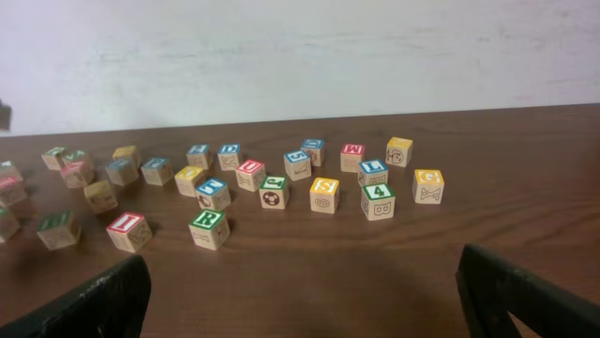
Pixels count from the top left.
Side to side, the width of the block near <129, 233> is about 4.4 centimeters.
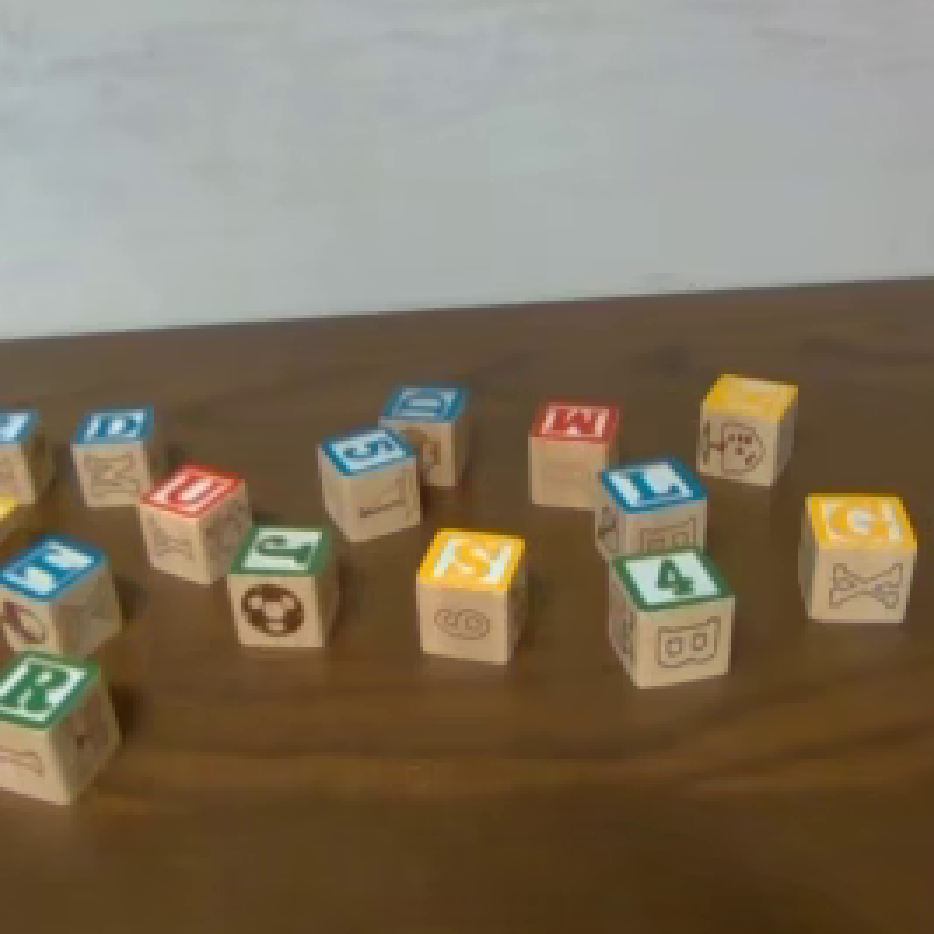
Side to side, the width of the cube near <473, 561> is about 3.6 centimeters.
